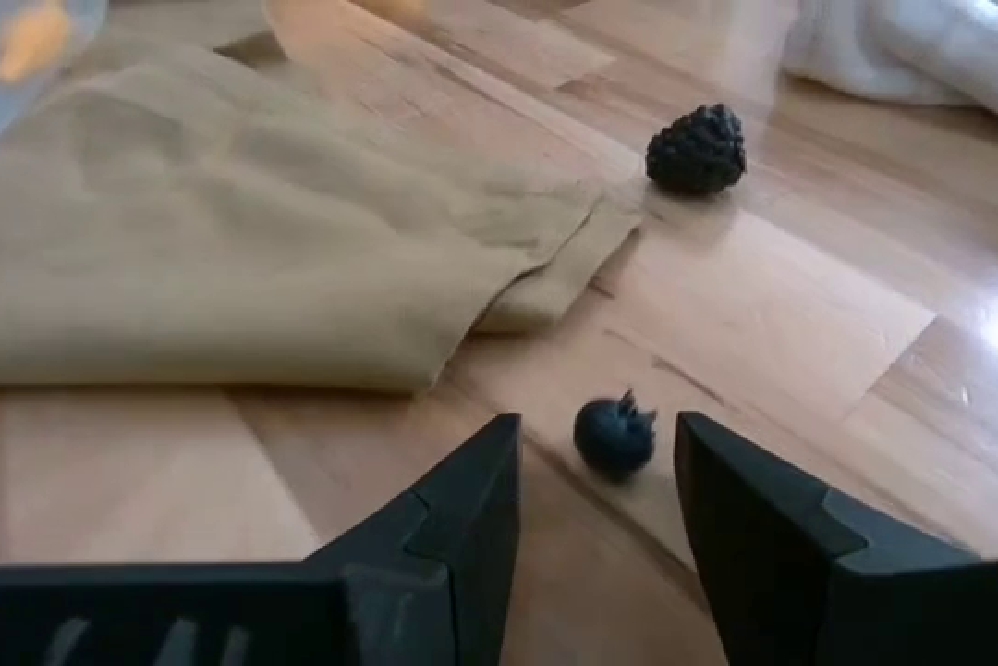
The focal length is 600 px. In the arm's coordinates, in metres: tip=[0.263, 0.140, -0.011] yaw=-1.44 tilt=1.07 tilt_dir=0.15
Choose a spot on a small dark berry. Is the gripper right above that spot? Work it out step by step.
Small dark berry: at (612, 435)
Spot straight below the gripper: (608, 436)
Offset right in the picture ~ 0.001 m
Offset up in the picture ~ -0.001 m
Picture right, in the arm's axes = (cos(yaw), sin(yaw)) = (cos(-1.44), sin(-1.44)) = (0.130, -0.991)
Picture up, in the arm's axes = (-sin(yaw), cos(yaw)) = (0.991, 0.130)
Move = offset right * picture right + offset up * picture up = 0.001 * (0.130, -0.991) + (-0.001) * (0.991, 0.130) = (-0.001, -0.001) m
Target = tip + move = (0.263, 0.140) + (-0.001, -0.001) = (0.262, 0.139) m
Length of the move = sqrt((-0.001)**2 + (-0.001)**2) = 0.001 m
Lined up (within 0.02 m)? 0.001 < 0.02, so yes
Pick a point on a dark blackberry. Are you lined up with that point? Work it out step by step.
Dark blackberry: at (695, 148)
Spot straight below the gripper: (608, 436)
Offset right in the picture ~ 0.028 m
Offset up in the picture ~ 0.084 m
Picture right, in the arm's axes = (cos(yaw), sin(yaw)) = (cos(-1.44), sin(-1.44)) = (0.130, -0.991)
Picture up, in the arm's axes = (-sin(yaw), cos(yaw)) = (0.991, 0.130)
Move = offset right * picture right + offset up * picture up = 0.028 * (0.130, -0.991) + 0.084 * (0.991, 0.130) = (0.087, -0.017) m
Target = tip + move = (0.263, 0.140) + (0.087, -0.017) = (0.350, 0.123) m
Length of the move = sqrt(0.087**2 + (-0.017)**2) = 0.089 m
Lined up (within 0.02 m)? 0.089 >= 0.02, so no
